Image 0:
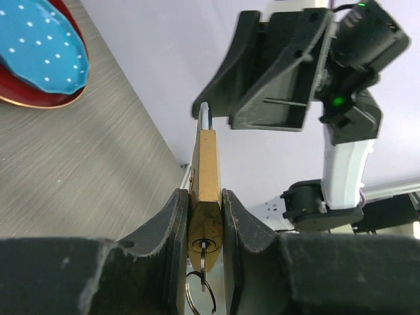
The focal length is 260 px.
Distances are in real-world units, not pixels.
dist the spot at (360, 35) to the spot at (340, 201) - 306 mm
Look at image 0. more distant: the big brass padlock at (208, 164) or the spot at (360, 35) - the spot at (360, 35)
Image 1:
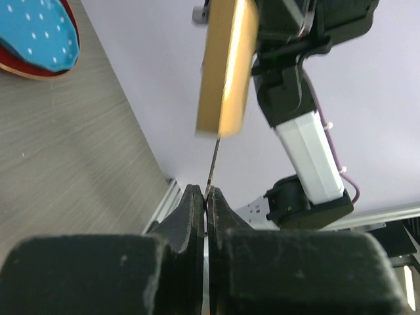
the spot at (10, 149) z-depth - 382 mm
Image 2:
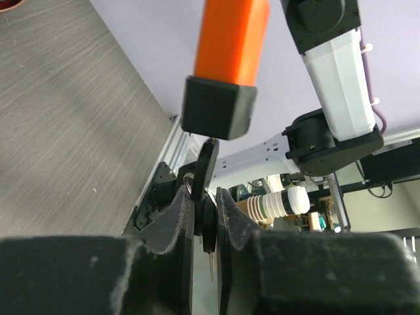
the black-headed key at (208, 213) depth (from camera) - 117 mm
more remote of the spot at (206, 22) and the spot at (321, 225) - the spot at (321, 225)
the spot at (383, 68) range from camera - 634 mm
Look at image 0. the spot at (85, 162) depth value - 517 mm
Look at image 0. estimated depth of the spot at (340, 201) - 461 mm
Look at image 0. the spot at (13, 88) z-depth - 412 mm
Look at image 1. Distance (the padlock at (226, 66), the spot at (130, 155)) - 632 mm
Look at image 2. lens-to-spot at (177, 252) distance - 63 mm
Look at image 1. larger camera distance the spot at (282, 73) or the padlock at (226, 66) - the spot at (282, 73)
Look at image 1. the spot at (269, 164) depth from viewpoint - 806 mm
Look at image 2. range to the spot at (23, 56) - 414 mm
